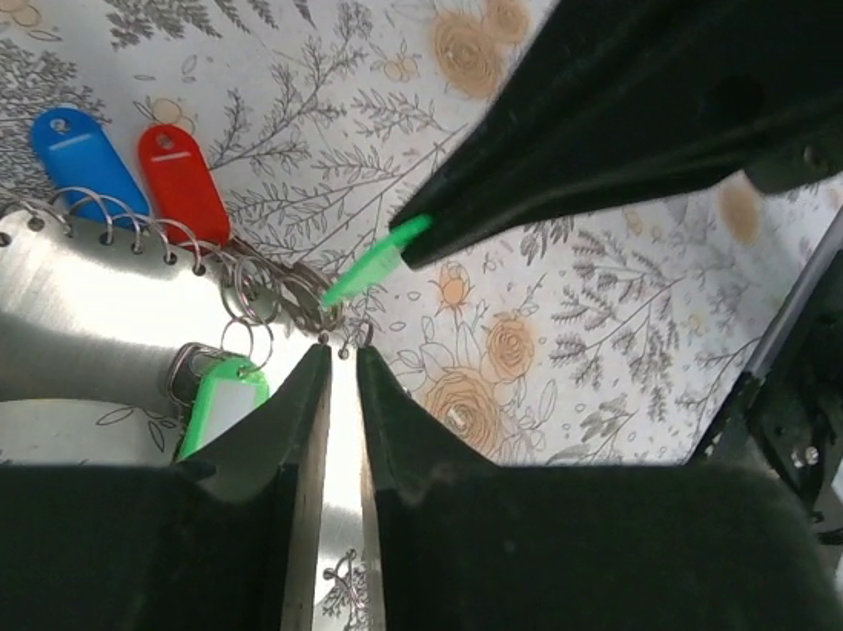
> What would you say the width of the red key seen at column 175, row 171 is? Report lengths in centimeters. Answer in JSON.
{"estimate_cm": 2.1}
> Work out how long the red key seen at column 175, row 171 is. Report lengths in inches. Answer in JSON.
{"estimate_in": 1.7}
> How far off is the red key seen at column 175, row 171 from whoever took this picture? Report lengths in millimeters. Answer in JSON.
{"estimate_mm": 203}
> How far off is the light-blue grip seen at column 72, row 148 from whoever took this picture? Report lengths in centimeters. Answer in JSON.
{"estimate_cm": 19.2}
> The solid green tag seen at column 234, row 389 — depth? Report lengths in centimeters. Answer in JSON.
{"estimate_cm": 18.6}
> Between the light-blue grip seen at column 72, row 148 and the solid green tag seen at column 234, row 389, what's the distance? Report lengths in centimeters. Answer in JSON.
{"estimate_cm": 9.4}
